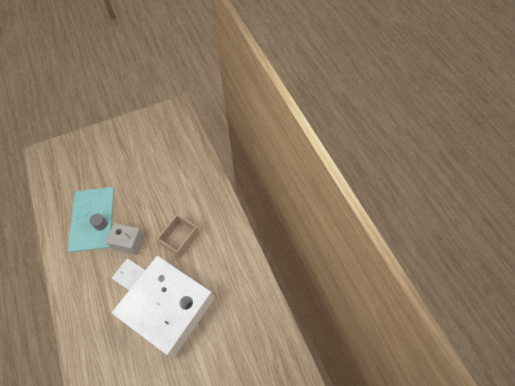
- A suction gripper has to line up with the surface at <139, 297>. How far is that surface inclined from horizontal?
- about 0°
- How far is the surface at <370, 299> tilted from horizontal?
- about 90°
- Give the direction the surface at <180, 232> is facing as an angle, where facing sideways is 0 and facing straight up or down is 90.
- about 90°
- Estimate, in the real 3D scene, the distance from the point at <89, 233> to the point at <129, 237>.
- about 6.3 inches
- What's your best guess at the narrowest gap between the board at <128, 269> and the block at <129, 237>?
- about 0.7 inches
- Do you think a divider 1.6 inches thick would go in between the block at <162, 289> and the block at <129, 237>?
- yes
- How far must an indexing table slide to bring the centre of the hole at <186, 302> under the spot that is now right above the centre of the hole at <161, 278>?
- about 3.7 inches
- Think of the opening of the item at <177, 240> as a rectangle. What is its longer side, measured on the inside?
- about 3.4 inches
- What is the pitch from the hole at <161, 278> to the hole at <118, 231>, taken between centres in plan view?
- about 7.9 inches
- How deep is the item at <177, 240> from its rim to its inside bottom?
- about 2.0 inches
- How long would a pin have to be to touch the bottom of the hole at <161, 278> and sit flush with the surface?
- about 0.9 inches
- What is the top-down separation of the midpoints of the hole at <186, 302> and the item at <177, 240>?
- about 8.2 inches
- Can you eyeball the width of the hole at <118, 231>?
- about 0.7 inches
